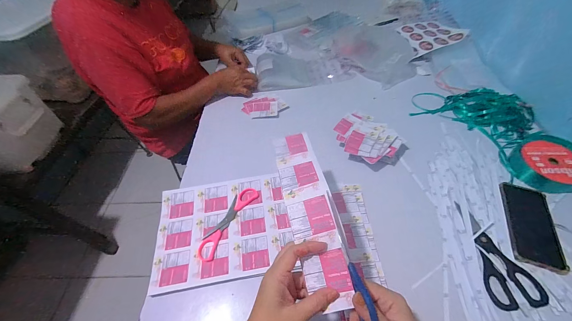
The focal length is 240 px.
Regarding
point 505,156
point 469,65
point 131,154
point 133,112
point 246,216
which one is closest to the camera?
point 246,216

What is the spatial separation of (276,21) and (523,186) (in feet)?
3.29

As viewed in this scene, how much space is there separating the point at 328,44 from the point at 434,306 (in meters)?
0.86

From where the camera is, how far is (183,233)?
49.0 centimetres

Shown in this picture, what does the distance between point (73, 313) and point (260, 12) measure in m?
1.64

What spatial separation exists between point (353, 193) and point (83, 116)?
1490mm

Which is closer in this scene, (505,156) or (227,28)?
(505,156)

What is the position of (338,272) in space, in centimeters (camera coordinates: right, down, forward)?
(6.6, 14.3, 30.5)

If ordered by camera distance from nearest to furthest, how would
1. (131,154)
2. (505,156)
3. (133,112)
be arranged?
(505,156) < (133,112) < (131,154)

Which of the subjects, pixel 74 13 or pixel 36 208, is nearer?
pixel 74 13

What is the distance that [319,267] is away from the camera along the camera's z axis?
12.38 inches

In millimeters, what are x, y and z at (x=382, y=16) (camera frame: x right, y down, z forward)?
(450, -673, 1116)

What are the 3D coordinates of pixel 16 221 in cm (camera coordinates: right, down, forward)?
(-110.7, 25.3, 98.6)

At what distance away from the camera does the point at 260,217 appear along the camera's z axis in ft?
1.64

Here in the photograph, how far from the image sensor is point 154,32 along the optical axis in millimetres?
733

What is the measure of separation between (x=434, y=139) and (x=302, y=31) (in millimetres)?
678

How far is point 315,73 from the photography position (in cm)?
83.8

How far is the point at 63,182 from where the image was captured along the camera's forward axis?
1.22m

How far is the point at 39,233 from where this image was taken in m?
1.07

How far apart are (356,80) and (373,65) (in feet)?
0.22

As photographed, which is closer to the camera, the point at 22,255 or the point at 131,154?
the point at 22,255

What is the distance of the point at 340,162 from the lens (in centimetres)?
59.3

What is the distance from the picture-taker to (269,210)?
50.7 cm
